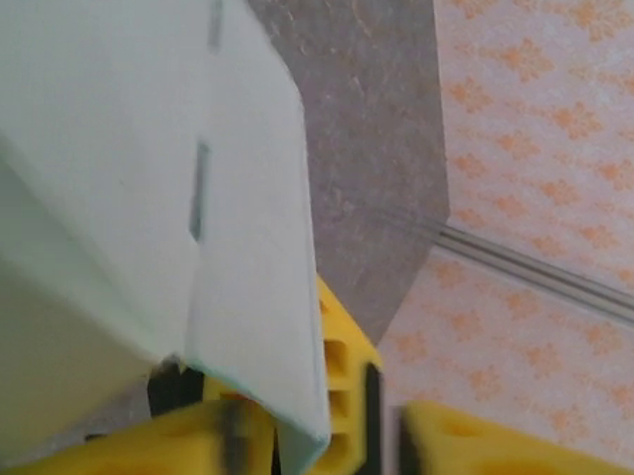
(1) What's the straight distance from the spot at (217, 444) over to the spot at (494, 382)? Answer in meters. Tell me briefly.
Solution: Around 0.85 metres.
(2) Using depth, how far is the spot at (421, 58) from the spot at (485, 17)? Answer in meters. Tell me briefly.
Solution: Estimated: 0.08 metres.
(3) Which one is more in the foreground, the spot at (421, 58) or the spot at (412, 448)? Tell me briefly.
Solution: The spot at (412, 448), it seems.
